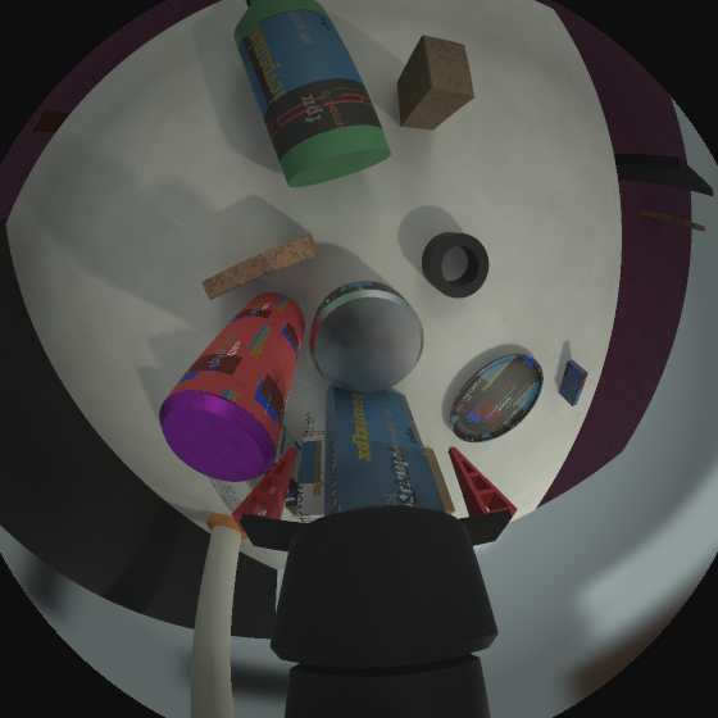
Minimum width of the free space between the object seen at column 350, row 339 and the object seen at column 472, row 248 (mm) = 24
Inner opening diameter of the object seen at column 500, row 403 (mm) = 125
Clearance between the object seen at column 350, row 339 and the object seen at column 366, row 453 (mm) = 8
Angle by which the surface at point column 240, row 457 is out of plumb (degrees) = 90
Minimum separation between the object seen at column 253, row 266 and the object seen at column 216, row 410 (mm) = 15
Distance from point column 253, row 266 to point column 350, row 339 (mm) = 82
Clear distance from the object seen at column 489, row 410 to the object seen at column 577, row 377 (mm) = 49
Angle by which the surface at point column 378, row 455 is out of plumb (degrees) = 0
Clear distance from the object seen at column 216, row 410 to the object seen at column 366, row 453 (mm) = 45
